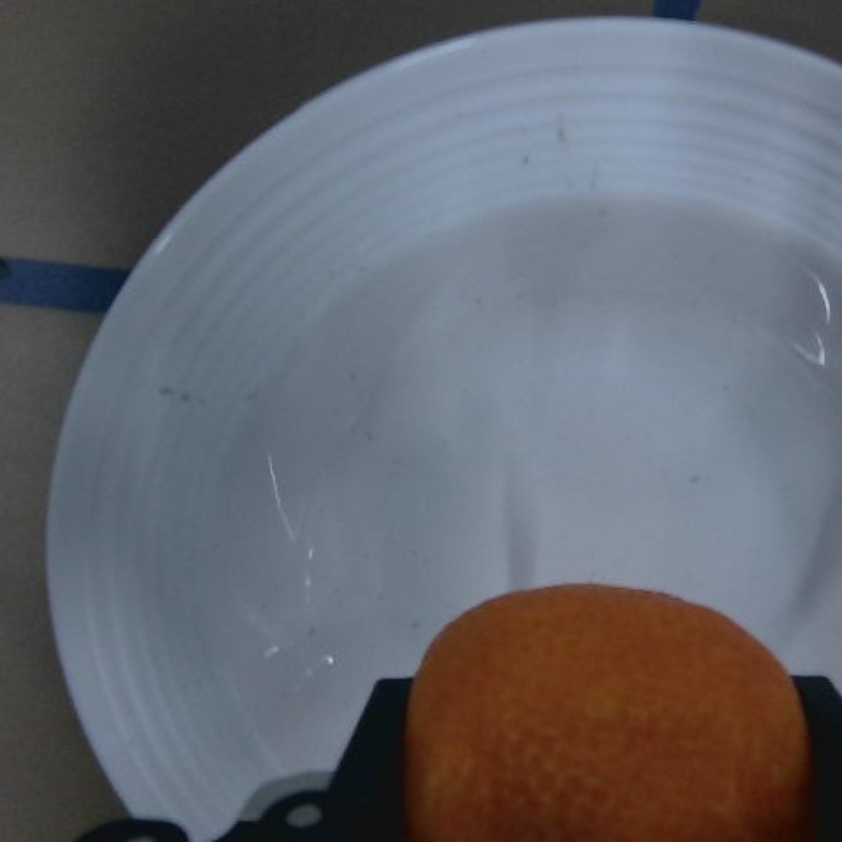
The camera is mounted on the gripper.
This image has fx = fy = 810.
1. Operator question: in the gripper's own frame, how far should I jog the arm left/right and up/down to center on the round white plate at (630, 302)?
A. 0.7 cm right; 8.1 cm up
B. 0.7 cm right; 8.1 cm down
A. 0.7 cm right; 8.1 cm up
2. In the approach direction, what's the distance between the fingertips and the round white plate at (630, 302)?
0.8 cm
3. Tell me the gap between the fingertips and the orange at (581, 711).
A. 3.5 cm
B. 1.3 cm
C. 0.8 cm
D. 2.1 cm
A. 3.5 cm
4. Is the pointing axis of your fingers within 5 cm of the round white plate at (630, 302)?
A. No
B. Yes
A. No
